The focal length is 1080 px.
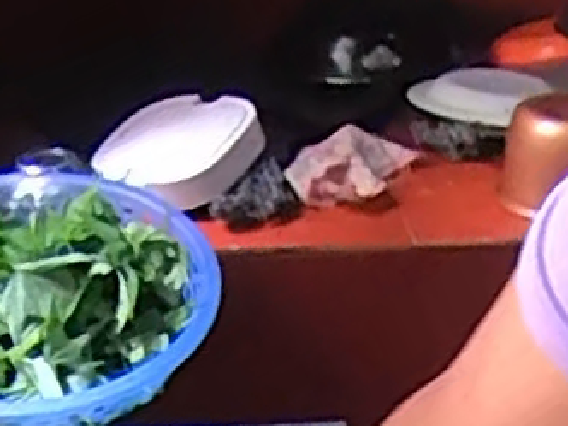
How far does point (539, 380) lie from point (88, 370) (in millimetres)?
560

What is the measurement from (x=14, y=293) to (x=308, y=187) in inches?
14.68

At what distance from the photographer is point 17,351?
0.812m

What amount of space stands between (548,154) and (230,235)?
320mm

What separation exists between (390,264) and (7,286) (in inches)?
15.34

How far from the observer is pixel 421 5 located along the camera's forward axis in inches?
71.99

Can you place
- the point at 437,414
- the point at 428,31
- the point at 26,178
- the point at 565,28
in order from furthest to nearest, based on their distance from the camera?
the point at 428,31 > the point at 565,28 > the point at 26,178 > the point at 437,414

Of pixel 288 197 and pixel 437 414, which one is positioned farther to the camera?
pixel 288 197

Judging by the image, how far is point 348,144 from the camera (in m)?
1.192

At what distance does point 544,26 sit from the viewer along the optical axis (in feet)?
5.072

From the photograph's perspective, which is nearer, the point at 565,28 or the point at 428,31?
the point at 565,28

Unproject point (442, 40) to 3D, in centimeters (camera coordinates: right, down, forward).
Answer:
(27.5, -30.0, 189.9)

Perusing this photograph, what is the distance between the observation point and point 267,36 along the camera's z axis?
170.7 centimetres

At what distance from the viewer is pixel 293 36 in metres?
1.715

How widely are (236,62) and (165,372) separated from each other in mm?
992

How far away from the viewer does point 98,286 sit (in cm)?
83.6

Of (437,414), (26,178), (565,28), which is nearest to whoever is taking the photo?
(437,414)

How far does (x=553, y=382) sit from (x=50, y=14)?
137.6 cm

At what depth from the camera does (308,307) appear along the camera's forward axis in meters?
1.036

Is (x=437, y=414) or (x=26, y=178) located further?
(x=26, y=178)

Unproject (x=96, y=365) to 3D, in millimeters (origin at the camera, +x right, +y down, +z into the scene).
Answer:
(-143, 116, 817)

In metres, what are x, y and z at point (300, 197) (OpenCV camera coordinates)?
(0.016, -0.015, 1.086)

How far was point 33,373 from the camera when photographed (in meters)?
0.808
